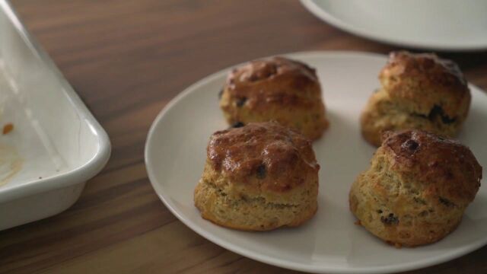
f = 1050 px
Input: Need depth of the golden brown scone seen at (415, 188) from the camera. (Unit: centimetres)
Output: Roughly 49.4 centimetres from the viewpoint.
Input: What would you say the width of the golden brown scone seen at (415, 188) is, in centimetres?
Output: About 6.2 centimetres across.
